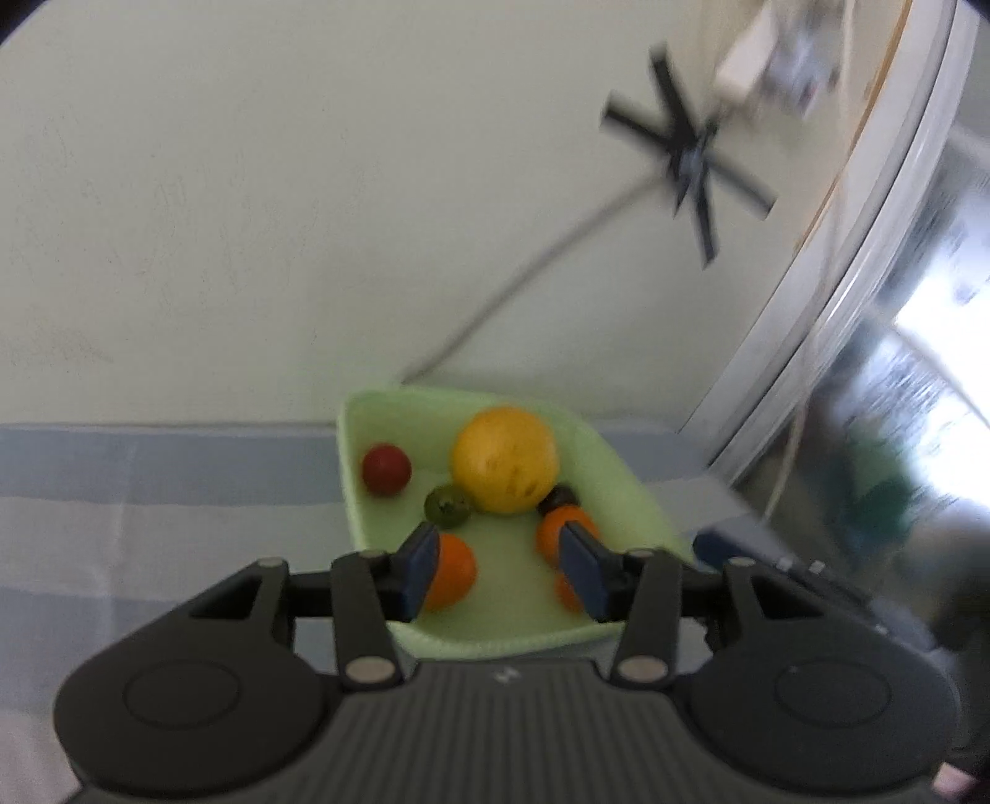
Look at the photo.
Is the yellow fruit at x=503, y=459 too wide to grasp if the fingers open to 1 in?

yes

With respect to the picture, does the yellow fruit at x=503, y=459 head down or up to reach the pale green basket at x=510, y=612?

down

